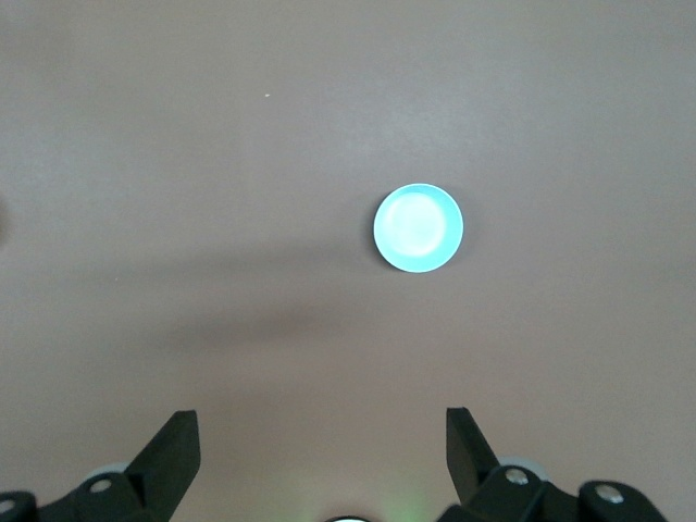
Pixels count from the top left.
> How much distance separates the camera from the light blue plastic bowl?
Roughly 23.7 inches.
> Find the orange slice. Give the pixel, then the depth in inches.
This photo doesn't show any orange slice.
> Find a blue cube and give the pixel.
I can't tell, because I don't see any blue cube.
